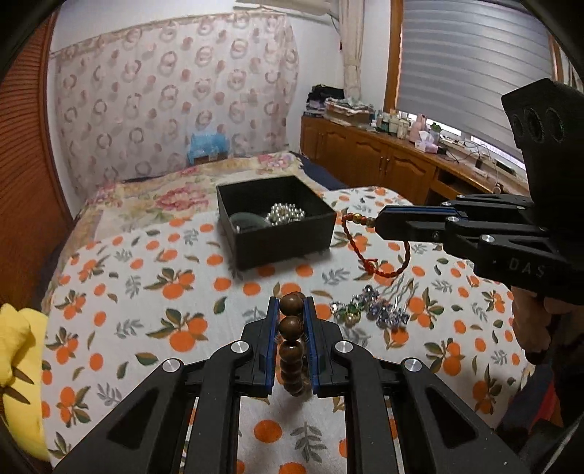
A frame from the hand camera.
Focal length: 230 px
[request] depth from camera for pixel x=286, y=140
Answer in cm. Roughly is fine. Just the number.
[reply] 210
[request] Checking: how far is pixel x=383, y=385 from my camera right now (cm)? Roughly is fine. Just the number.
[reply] 6
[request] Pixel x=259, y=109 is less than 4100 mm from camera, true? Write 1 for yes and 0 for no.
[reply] 1
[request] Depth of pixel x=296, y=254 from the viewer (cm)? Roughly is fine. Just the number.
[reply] 28
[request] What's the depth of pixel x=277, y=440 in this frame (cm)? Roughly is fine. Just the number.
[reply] 13
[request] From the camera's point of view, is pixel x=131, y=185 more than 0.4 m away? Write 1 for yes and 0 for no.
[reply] 1
